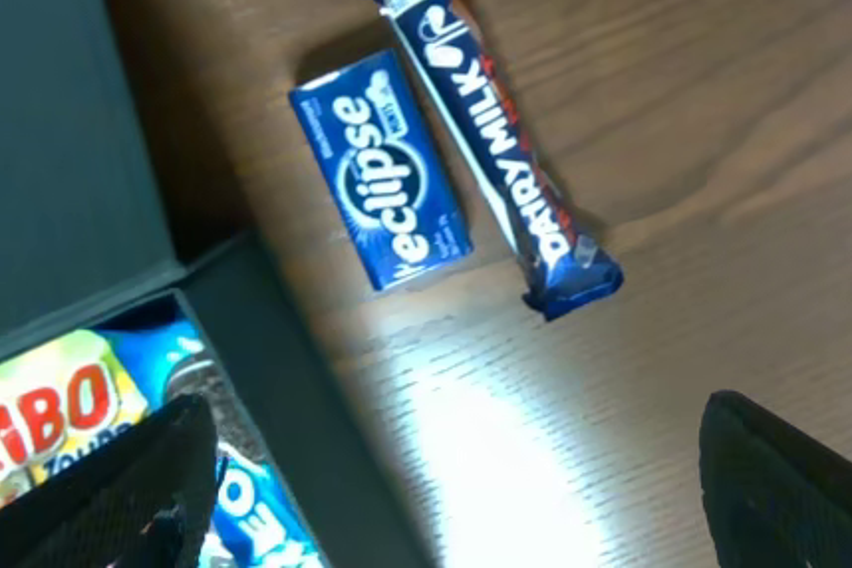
Where in the image do you see the Dairy Milk bar, and how far from the camera (in centimeters)? (x=491, y=132), 22 centimetres
What's the physical length of the blue Eclipse box? Roughly is fine. Tell me briefly. close to 8 centimetres
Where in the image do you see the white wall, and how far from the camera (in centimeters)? This image doesn't seem to have a white wall in it.
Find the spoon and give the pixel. I don't see a spoon.
